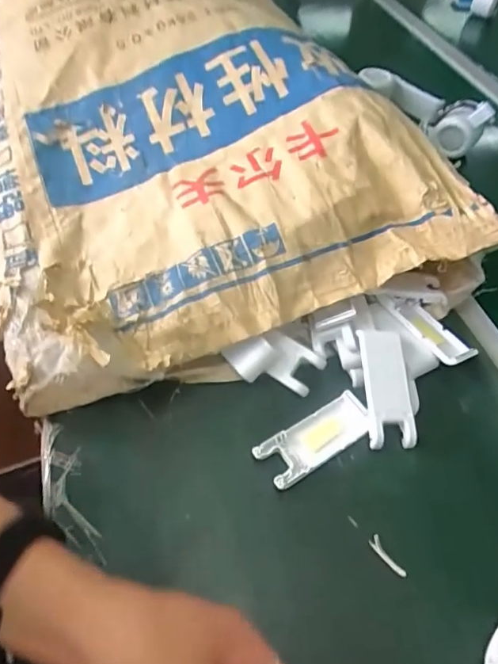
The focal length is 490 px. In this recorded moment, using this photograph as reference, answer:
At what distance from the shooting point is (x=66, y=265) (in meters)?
0.470

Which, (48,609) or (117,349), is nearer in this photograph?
(48,609)

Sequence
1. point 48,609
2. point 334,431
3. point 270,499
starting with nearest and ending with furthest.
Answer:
1. point 48,609
2. point 270,499
3. point 334,431

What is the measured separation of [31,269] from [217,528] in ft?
0.928

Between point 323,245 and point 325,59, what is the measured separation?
0.861 ft

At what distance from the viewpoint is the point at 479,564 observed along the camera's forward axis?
14.35 inches

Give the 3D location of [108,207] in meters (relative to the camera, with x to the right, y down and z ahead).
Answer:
(-0.150, -0.132, 0.521)

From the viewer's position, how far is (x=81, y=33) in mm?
640

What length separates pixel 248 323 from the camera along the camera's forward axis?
0.432 meters

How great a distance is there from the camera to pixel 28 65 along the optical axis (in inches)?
26.39

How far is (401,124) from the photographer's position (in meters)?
0.498

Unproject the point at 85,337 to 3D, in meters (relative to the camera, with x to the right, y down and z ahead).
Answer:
(-0.134, 0.005, 0.401)

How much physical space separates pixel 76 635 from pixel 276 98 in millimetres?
517

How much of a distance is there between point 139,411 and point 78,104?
40.1cm

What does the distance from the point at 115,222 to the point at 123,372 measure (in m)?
0.176

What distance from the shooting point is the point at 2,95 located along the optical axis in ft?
2.068

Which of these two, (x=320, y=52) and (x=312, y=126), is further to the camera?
(x=320, y=52)

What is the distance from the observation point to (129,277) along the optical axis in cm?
46.0

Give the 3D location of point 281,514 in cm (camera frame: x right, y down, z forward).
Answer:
(2.5, 13.8, 37.6)

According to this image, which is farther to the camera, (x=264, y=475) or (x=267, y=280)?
(x=267, y=280)

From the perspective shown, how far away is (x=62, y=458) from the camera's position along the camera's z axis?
1.290 ft

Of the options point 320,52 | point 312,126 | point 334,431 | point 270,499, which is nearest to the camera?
point 270,499

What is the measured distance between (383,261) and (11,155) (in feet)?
1.410
